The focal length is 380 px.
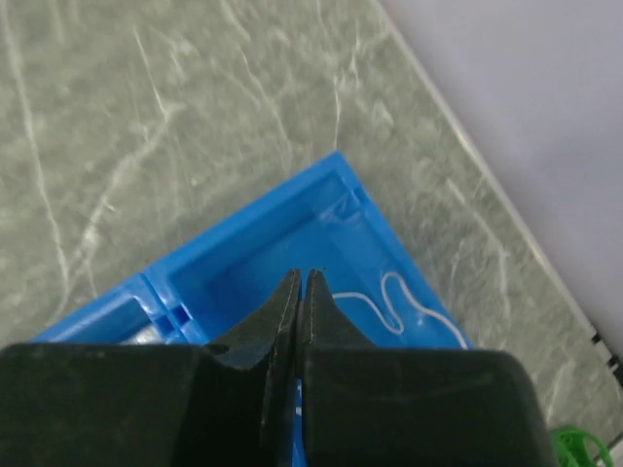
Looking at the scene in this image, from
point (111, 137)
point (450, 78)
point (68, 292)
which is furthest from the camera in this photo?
point (450, 78)

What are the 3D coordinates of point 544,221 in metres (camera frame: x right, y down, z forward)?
(0.246, -0.012, 0.414)

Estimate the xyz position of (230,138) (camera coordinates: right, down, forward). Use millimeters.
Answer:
(-87, -91, 373)

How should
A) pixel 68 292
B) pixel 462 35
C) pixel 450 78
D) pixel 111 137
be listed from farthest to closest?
pixel 450 78, pixel 462 35, pixel 111 137, pixel 68 292

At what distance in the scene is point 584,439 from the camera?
1.161 feet

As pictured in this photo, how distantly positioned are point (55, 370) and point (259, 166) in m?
0.350

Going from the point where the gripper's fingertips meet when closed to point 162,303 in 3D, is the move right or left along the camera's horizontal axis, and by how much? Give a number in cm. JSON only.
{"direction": "left", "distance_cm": 9.1}

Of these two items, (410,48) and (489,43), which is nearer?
(489,43)

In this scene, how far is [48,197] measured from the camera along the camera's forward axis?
0.338 meters

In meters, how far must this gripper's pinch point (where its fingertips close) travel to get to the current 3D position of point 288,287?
0.029

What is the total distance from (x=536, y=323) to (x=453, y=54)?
11.69 inches

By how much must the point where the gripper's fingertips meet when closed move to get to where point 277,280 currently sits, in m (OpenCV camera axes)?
(-0.033, 0.026, 0.203)

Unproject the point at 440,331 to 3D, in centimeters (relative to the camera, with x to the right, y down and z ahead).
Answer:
(8.5, 7.0, 26.9)

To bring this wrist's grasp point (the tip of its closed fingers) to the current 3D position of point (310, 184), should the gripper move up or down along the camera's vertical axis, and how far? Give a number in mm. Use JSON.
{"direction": "up", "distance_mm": 51}

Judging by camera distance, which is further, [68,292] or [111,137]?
[111,137]

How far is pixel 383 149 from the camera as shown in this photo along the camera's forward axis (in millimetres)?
396

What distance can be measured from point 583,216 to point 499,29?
7.79 inches

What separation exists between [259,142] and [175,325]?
0.679ft

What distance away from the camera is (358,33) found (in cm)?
41.5

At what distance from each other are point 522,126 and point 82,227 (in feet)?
1.414

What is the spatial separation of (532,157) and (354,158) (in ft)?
0.602

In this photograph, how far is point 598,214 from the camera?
360 mm

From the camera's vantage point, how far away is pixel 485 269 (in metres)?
0.390

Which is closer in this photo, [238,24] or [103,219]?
[103,219]

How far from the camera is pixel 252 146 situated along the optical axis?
14.76 inches

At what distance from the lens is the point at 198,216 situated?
355mm

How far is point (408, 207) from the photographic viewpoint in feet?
1.276
